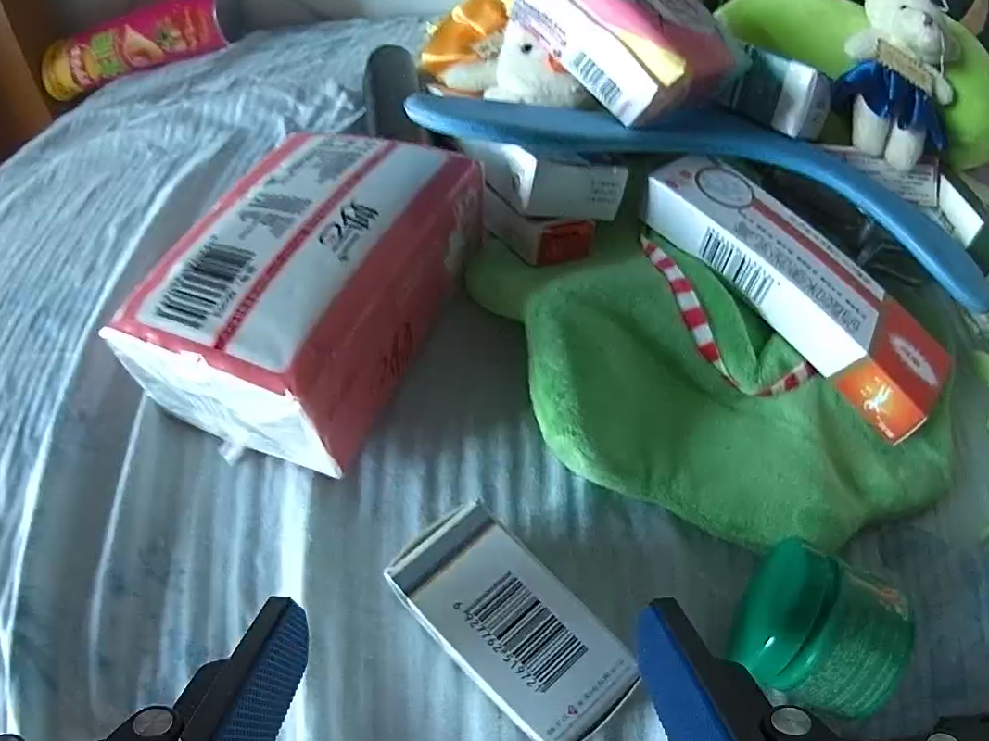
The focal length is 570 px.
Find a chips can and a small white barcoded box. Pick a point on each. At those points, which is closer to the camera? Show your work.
Chips can: at (143, 38), depth ~ 34.0 cm
Small white barcoded box: at (513, 637), depth ~ 12.7 cm
Compare the depths: 12.7 < 34.0
Closer: small white barcoded box
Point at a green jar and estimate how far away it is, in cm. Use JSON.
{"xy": [823, 626], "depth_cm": 11.5}
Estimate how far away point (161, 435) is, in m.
0.188
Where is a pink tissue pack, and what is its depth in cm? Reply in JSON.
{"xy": [299, 293], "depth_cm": 14.5}
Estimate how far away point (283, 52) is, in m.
0.359
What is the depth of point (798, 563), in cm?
12.6
